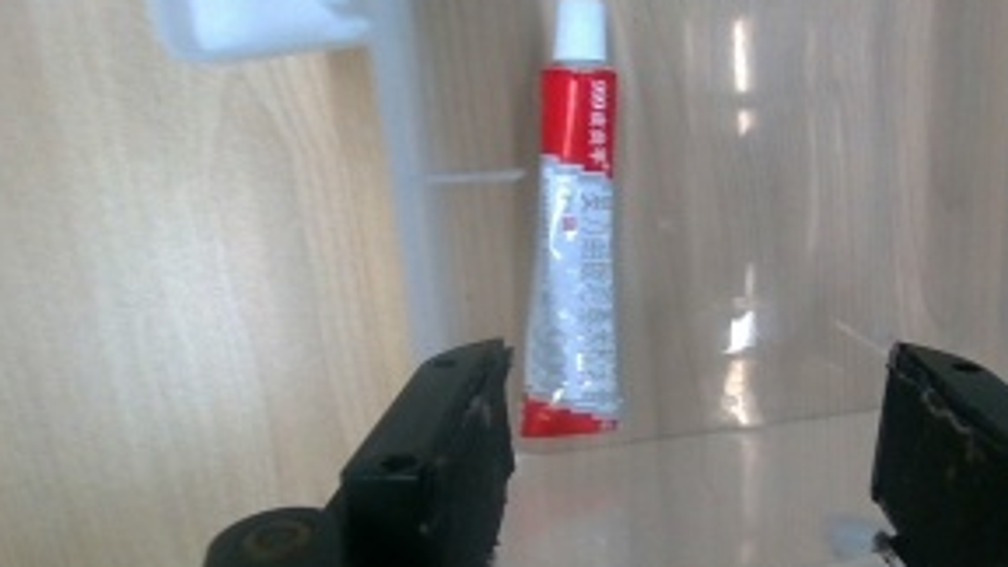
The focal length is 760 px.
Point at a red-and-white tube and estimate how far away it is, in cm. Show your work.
Position in the image: (572, 404)
Edge pixels: (570, 1), (570, 435)
Apparent size = 435 - 1 = 434 px
True size ≈ 12.6 cm
Depth = focal length * true size / apparent size = 760 * 12.6 / 434 = 22.1 cm
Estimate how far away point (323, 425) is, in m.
0.237
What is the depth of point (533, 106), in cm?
22.6
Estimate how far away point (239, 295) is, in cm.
22.3
